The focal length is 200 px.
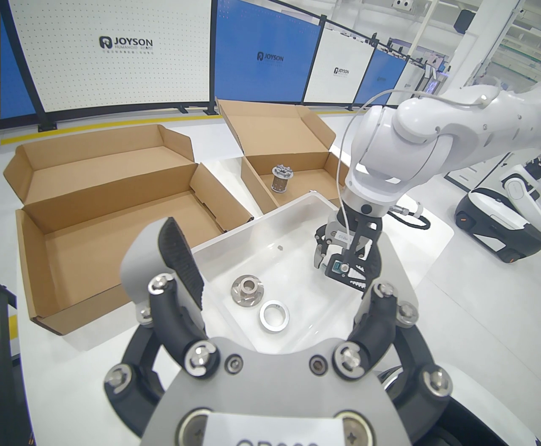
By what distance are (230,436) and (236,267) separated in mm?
345

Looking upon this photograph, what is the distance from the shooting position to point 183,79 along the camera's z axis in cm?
160.7

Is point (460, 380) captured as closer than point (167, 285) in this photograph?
No

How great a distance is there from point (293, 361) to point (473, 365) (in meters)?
1.430

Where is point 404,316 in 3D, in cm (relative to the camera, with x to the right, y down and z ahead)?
(5.5, 3.7, 7.9)

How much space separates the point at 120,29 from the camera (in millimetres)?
1196

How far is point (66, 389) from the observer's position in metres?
0.226

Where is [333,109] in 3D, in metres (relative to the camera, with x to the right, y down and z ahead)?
(0.976, -1.718, 2.961)

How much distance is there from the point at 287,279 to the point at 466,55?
434.9 cm

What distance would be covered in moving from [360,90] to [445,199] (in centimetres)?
198.4

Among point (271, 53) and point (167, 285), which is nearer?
point (167, 285)

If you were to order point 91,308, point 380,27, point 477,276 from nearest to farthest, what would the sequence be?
point 91,308, point 477,276, point 380,27

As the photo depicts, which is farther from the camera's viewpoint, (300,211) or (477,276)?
(477,276)

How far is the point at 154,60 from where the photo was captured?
1.420 m

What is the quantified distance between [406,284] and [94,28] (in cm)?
200.5

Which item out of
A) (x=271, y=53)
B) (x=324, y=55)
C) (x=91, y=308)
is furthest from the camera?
(x=324, y=55)

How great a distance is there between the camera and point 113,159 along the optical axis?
0.489m

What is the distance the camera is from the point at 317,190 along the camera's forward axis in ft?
2.002

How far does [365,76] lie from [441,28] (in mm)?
1918

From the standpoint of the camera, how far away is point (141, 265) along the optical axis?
86mm

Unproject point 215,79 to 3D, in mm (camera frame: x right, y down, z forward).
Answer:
(-455, -1275, 1720)

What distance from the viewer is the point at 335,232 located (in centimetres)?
33.1

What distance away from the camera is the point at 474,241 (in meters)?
1.548
